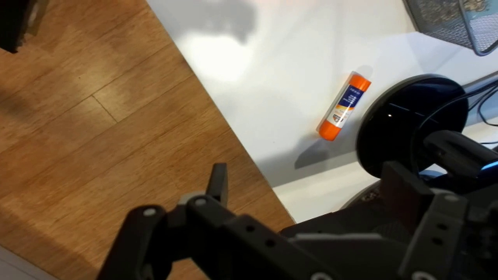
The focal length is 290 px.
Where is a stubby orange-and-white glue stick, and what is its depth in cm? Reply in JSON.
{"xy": [344, 107], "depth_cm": 42.4}
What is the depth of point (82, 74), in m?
1.04
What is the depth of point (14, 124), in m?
1.07
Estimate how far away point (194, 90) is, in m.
1.16
